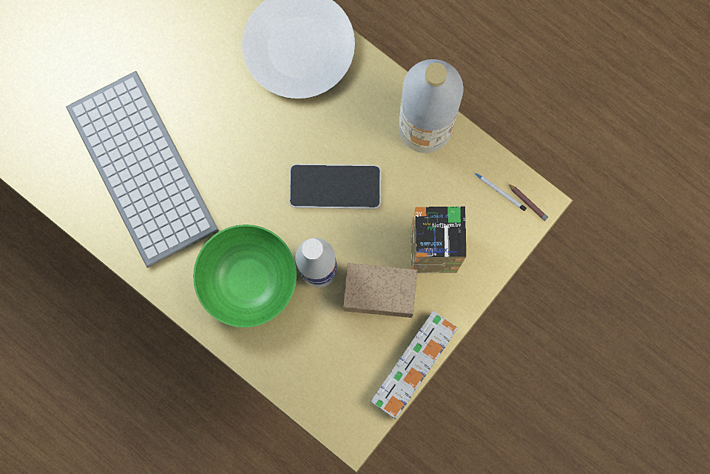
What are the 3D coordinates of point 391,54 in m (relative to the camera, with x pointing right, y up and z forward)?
(0.084, 0.417, 2.755)

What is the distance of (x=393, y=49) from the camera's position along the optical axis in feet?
9.045

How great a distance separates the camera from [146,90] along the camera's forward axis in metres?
1.980

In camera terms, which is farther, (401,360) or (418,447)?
(418,447)

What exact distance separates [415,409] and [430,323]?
0.782m

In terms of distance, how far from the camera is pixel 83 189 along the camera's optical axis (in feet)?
6.461

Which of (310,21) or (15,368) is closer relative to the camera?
(310,21)

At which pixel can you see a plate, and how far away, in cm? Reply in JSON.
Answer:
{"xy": [298, 46], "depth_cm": 199.8}

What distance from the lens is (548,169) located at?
271.1cm

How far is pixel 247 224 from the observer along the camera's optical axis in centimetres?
190.1

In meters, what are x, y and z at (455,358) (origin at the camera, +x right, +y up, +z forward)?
(0.221, -0.266, 2.650)

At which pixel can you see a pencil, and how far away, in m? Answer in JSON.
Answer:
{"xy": [528, 202], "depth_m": 1.949}

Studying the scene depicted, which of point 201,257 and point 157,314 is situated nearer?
point 201,257

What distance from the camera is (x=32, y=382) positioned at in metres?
2.652

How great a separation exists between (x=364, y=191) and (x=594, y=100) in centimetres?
97.1

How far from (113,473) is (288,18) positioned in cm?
115.0

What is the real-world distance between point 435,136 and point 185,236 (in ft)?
1.425

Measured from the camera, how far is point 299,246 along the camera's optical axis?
1804mm

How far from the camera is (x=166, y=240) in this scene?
193.8 centimetres
